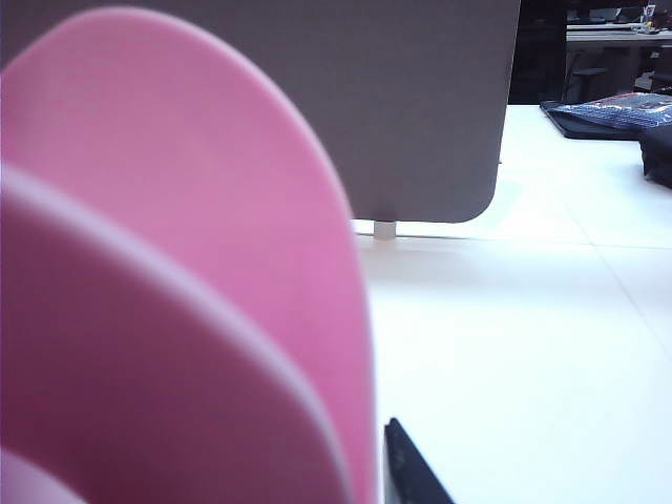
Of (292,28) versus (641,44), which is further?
(641,44)

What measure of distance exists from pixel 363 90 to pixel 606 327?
0.269 m

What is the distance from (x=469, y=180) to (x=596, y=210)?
7.72 inches

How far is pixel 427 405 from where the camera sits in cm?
28.4

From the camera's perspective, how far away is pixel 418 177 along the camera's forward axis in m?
0.449

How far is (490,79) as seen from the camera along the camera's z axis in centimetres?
39.9

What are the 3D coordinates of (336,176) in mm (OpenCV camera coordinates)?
(-5, -71, 459)

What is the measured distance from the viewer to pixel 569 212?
21.13 inches

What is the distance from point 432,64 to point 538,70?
228.1 centimetres

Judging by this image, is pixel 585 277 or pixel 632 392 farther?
pixel 585 277

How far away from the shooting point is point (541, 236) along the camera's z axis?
1.593 feet

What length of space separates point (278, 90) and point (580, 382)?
329mm

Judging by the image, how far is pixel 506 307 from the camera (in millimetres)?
375

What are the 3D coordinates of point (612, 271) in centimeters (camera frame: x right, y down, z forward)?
(23.7, 1.8, 42.0)

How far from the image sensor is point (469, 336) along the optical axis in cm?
34.3

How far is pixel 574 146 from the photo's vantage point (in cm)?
78.0

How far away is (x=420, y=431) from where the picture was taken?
0.267m

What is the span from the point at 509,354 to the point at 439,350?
0.153 ft

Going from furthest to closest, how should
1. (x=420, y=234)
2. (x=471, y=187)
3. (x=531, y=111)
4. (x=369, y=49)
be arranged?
(x=531, y=111) → (x=420, y=234) → (x=471, y=187) → (x=369, y=49)

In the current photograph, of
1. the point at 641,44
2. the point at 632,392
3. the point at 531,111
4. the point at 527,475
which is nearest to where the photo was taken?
the point at 527,475

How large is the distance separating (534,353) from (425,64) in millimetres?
244

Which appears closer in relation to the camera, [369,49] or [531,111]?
[369,49]

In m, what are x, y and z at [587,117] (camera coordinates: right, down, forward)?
(0.448, -0.243, 0.876)
